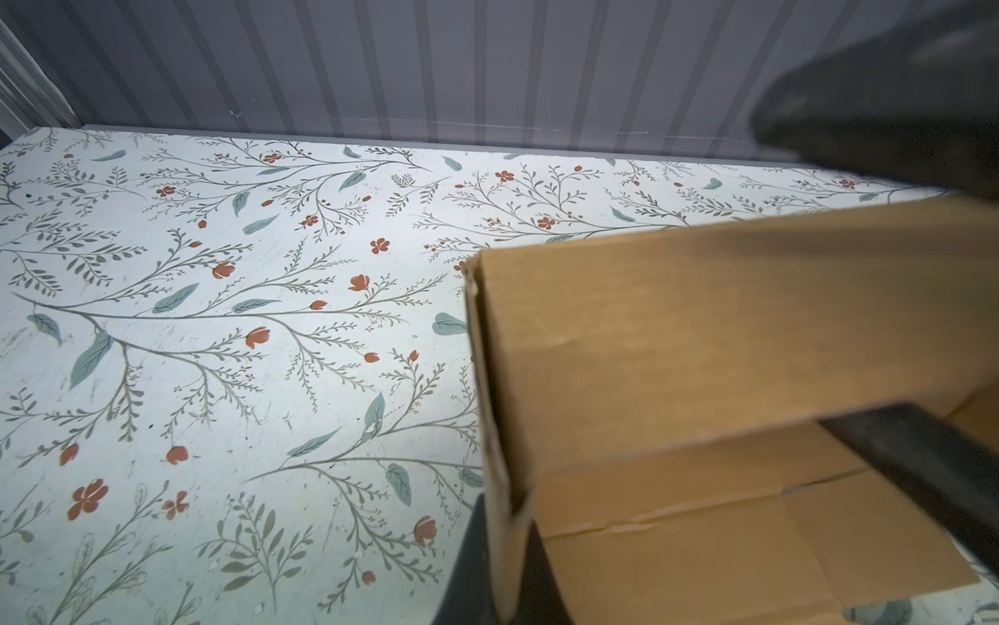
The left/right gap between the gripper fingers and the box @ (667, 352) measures 3 cm to the right.
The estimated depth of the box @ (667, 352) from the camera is 6 cm.
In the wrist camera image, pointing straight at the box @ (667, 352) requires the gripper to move up.
